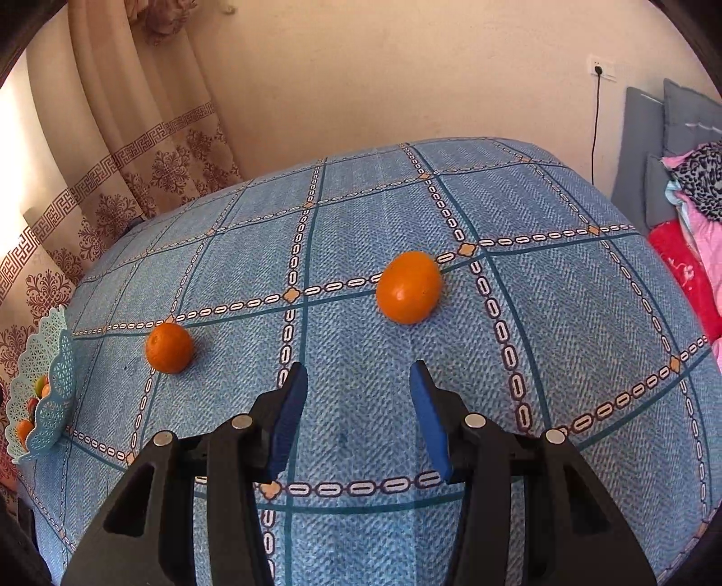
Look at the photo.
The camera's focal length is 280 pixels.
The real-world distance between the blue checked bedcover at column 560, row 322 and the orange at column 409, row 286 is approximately 9.3 cm.
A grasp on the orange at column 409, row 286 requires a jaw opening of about 3.4 cm.
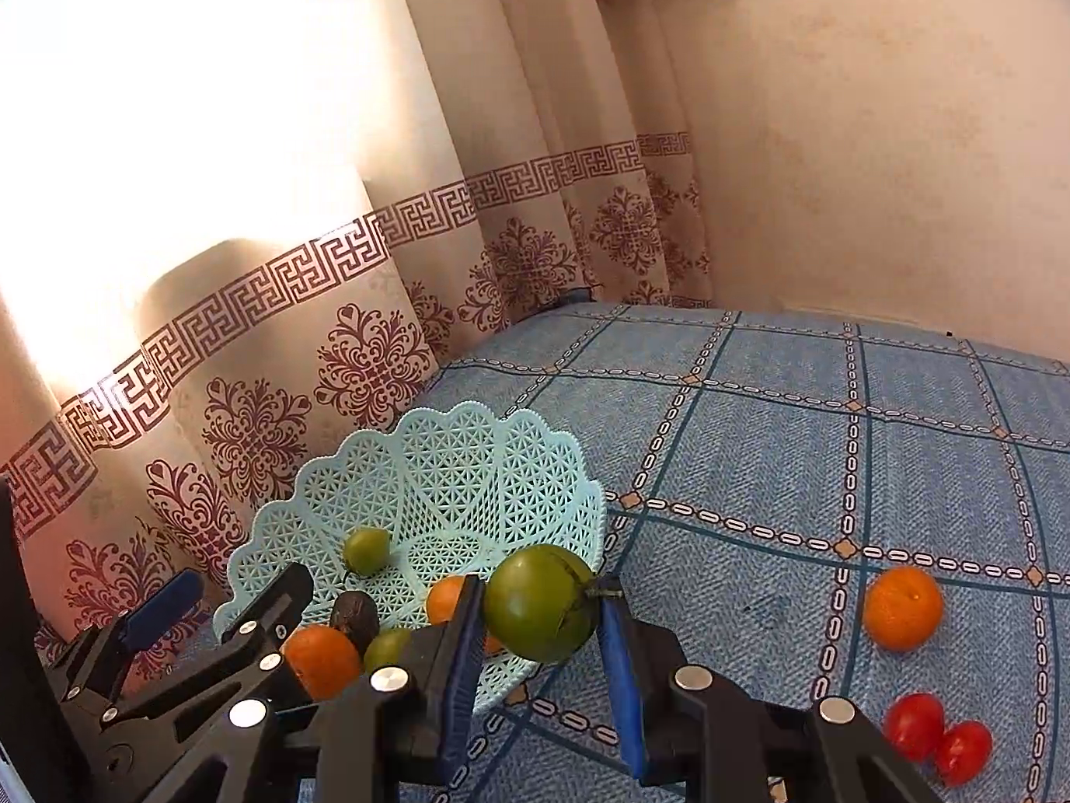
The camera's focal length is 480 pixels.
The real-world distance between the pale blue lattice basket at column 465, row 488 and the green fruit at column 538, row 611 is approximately 20.0 cm.
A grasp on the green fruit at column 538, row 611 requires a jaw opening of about 2.8 cm.
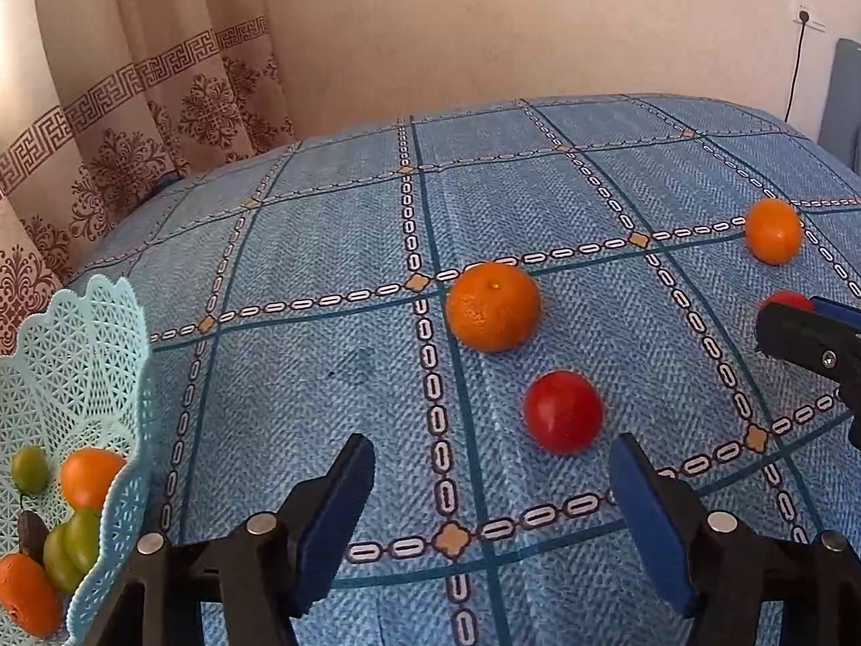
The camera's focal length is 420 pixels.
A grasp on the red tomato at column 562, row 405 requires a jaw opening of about 2.7 cm.
